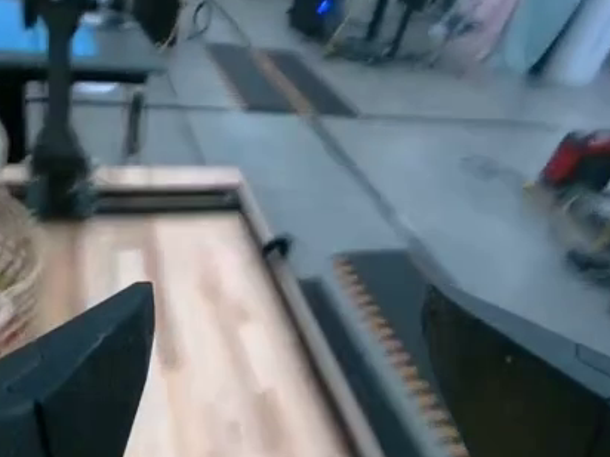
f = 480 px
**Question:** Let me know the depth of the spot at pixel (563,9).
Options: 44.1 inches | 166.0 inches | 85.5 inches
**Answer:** 166.0 inches

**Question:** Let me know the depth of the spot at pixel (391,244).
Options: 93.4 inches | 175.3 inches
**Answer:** 93.4 inches

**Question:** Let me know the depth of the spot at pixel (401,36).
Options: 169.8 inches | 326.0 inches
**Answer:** 169.8 inches

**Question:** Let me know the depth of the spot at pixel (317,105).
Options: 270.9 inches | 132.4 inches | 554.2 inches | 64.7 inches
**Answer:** 132.4 inches

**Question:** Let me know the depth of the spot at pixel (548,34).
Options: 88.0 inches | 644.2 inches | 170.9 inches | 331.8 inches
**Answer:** 170.9 inches

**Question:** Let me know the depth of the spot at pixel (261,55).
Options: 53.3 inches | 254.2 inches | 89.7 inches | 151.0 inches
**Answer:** 151.0 inches

